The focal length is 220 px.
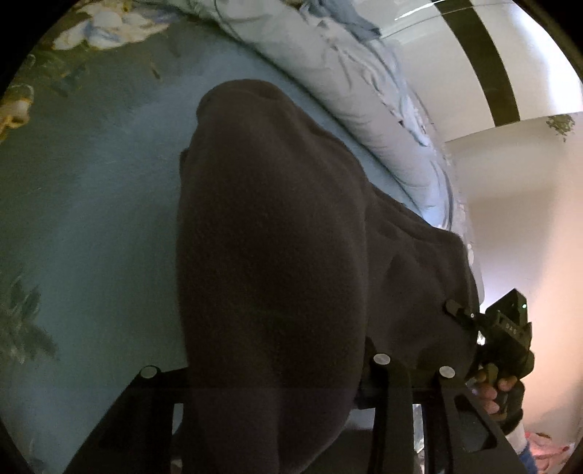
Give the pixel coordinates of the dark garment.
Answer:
(270, 237)

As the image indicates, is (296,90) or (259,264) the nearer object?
(259,264)

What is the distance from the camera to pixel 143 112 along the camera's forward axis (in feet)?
0.46

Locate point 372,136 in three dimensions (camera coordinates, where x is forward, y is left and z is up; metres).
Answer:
(0.305, -0.125, 0.190)

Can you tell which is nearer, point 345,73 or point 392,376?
point 392,376

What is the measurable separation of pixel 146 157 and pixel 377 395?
218 mm

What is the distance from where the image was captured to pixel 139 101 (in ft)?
0.45

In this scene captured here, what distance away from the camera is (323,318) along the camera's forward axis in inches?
2.90

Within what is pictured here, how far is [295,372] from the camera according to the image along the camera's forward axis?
6.7 centimetres

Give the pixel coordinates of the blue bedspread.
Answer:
[91, 219]

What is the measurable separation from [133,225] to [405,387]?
188 millimetres

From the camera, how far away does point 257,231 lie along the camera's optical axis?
75mm

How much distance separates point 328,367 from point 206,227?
0.06 meters

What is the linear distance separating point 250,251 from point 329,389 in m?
0.05

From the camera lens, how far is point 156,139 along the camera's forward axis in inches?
5.91

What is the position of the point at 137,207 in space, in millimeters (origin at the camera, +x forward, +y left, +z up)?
(139, 121, 37)

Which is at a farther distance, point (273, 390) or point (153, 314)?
point (153, 314)

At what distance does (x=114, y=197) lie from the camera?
12.8 centimetres

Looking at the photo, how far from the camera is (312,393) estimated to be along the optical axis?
6.5cm
